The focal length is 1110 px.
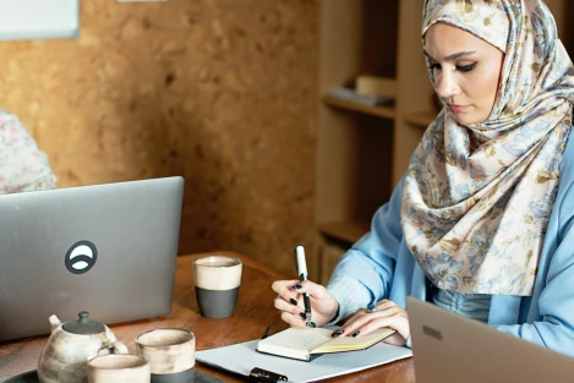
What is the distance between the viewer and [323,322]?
1.96 meters

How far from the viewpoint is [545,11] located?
205 cm

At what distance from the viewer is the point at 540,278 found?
1.95 meters

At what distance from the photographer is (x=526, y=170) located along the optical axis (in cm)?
202

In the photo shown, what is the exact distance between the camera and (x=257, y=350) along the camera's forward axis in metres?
1.78

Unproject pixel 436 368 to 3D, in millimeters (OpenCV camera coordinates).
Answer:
(183, 218, 1360)

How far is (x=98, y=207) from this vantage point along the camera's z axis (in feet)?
5.86

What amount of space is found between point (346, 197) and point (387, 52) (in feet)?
1.82

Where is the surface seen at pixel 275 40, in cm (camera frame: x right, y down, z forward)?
(-4, -55, 405)

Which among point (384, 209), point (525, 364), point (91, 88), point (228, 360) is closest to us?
point (525, 364)

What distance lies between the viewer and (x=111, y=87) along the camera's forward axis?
12.3 ft

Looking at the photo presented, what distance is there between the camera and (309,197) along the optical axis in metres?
4.27

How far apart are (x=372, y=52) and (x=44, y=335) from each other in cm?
245

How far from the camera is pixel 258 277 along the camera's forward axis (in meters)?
2.28

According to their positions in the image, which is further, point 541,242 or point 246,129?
point 246,129

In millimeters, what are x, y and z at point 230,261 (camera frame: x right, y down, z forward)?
(-104, 129, 2043)

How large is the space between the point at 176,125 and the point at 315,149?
0.60m

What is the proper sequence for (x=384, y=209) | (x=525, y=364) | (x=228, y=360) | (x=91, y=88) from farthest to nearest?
1. (x=91, y=88)
2. (x=384, y=209)
3. (x=228, y=360)
4. (x=525, y=364)

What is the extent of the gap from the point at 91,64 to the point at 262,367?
2.18m

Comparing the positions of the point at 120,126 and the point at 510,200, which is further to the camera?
the point at 120,126

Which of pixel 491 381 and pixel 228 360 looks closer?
pixel 491 381

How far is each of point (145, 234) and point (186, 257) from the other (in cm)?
58

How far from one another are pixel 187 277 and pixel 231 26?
1.85 metres
